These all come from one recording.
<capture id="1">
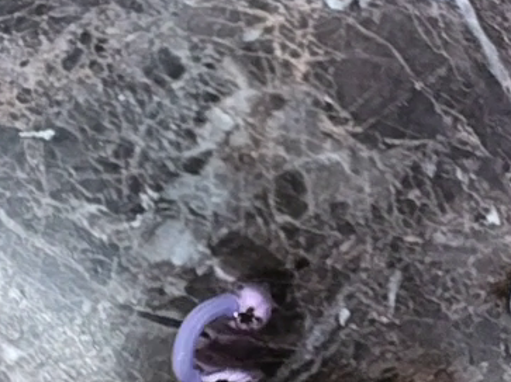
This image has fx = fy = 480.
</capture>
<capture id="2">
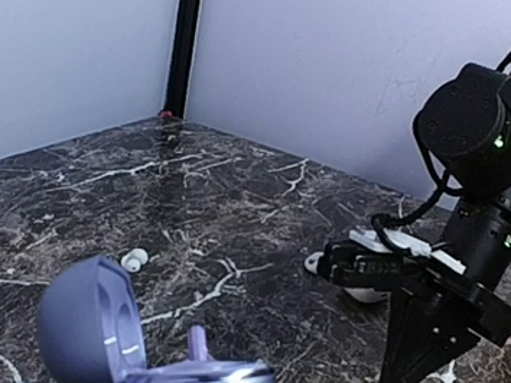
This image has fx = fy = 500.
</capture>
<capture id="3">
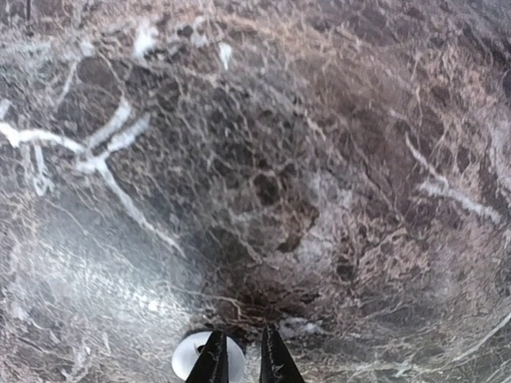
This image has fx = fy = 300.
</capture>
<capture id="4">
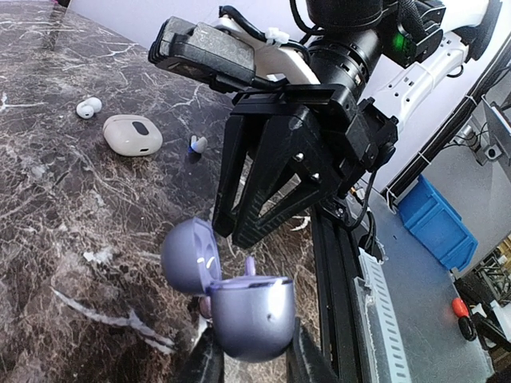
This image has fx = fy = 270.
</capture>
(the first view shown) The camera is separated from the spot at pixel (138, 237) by 0.11 m.
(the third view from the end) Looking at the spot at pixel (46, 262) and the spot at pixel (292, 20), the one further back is the spot at pixel (292, 20).
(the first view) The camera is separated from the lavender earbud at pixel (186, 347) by 0.11 m.
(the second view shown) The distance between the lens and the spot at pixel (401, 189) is 0.85 m.
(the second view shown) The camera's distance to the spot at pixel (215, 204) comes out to 0.60 m.
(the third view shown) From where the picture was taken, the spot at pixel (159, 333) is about 0.11 m away.
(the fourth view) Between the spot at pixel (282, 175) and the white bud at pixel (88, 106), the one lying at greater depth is the white bud at pixel (88, 106).
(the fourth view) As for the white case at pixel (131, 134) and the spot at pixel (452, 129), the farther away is the spot at pixel (452, 129).
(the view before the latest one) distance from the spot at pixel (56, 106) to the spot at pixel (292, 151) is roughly 0.09 m
